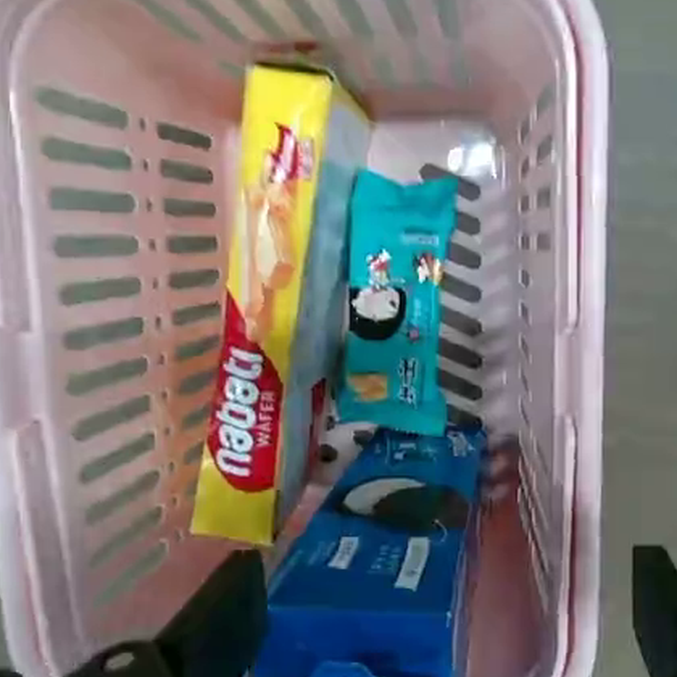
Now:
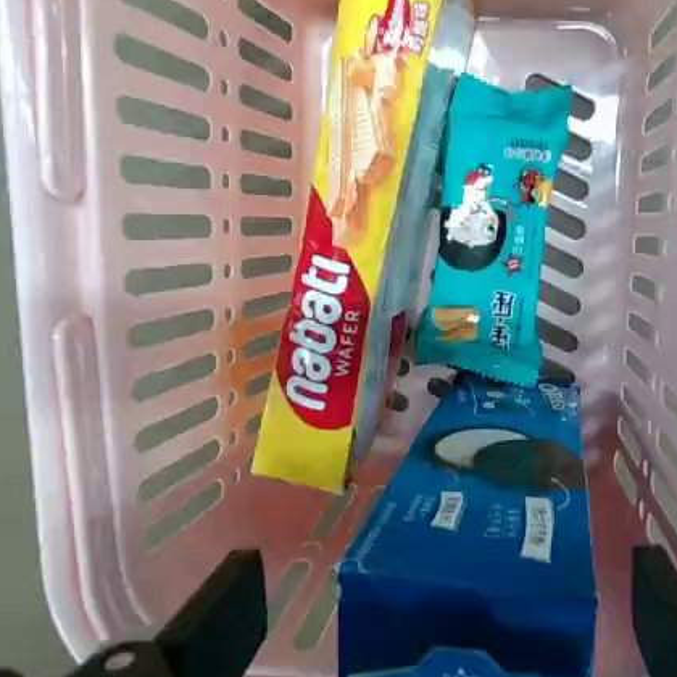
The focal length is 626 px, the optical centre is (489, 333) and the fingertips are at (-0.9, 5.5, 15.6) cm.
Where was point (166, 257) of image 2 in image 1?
[105, 359]
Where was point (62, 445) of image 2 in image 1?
[19, 529]
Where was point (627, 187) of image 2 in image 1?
[513, 258]
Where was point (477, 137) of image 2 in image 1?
[376, 226]
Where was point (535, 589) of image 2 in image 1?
[403, 612]
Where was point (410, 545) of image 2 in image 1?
[309, 583]
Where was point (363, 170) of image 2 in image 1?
[267, 277]
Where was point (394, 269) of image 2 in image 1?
[305, 351]
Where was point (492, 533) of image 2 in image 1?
[374, 569]
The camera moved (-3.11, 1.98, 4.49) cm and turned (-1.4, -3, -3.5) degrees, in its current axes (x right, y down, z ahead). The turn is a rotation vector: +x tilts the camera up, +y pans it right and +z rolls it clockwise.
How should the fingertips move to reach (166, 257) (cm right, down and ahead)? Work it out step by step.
Same point in image 1: (105, 359)
Lens distortion: small
Without the rotation = (105, 359) rotated by (1.4, 3, 3.5) degrees = (148, 321)
Shift in y = 321 − 257 = 64 px
Pixels from centre = 321 − 333 = -12 px
Depth = (focal length × move down − pixels from centre × move ahead) / shift = (626 × 1.98 − (-12) × 4.49) / 64 = (1239.48 − (-53.88)) / 64 = 1293.36 / 64 = 20.2 cm
Right of the camera = (x − centre x) × depth / focal length = (166 − 489) × 20.2 / 626 = -10.4 cm
Down from the camera = (y − centre y) × depth / focal length = (257 − 333) × 20.2 / 626 = -2.5 cm
From the fingertips = (right, down, depth) − fingertips = (-10.4, -2.5, 20.2) − (-0.9, 5.5, 15.6) = (-9.5, -8.0, 4.6) cm
Between the fingers? no
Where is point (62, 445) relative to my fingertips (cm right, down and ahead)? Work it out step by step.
Same point in image 1: (19, 529)
Lens distortion: small
Without the rotation = (19, 529) rotated by (1.4, 3, 3.5) degrees = (61, 479)
Shift in y = 479 − 445 = 34 px
Pixels from centre = 479 − 333 = 146 px
Depth = (focal length × move down − pixels from centre × move ahead) / shift = (626 × 1.98 − 146 × 4.49) / 34 = (1239.48 − 655.54) / 34 = 583.94 / 34 = 17.2 cm
Right of the camera ≈ -11.9 cm
Down from the camera ≈ 3.1 cm
From the fingertips = (right, down, depth) − fingertips = (-11.9, 3.1, 17.2) − (-0.9, 5.5, 15.6) = (-11.0, -2.4, 1.6) cm
Between the fingers? no
